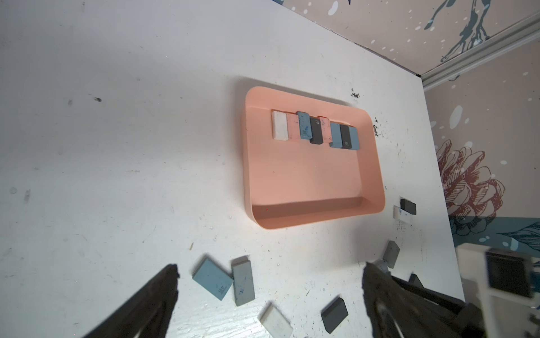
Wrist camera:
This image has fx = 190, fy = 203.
A person faces the camera. To push the dark grey eraser @ (334,314) toward the light blue eraser @ (212,277), which way should they slide it, their left or right?
right
Moving the light blue eraser @ (212,277) only sideways to close the gap with the dark grey eraser @ (334,314), does it go right or left?
right
